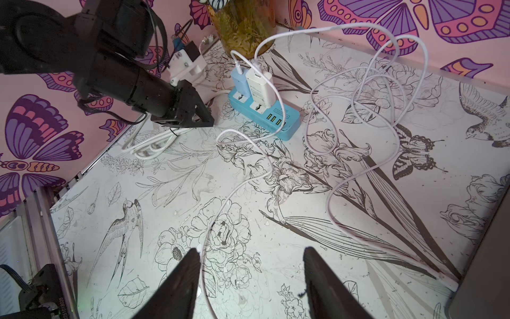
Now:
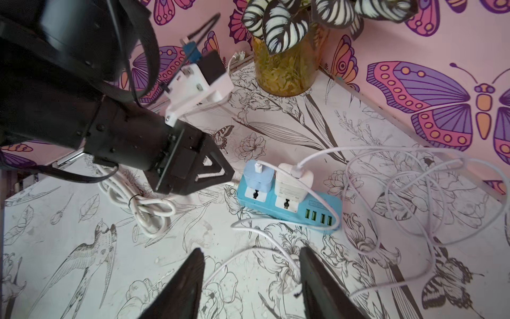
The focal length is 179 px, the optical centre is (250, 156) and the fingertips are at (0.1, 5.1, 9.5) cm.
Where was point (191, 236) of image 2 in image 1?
[198, 187]
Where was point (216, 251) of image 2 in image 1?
[220, 191]
